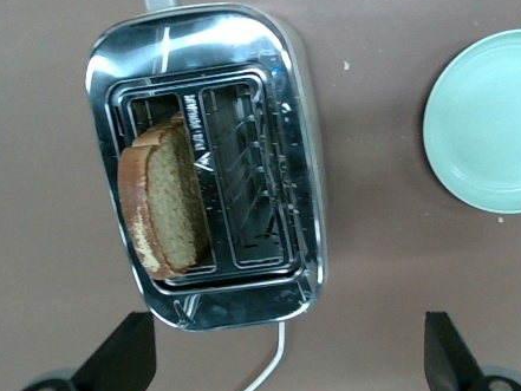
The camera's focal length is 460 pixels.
Give me the fingertip distance to the pale green plate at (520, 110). Round it. ~0.42 metres
Tell me if the slice is further right than the fingers. no
Which horizontal and vertical shift centers the end effector on the toaster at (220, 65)? Round it. 0.06 metres left, 0.11 metres up
What is the depth gap between the gripper fingertips and the toaster, along the approach direction only? Round it. ~0.16 metres
Work out whether, in its camera frame, the gripper shifts up or down to point straight at the slice. up
How far does the hand need to go straight ahead to be even with the slice? Round it. ~0.15 metres
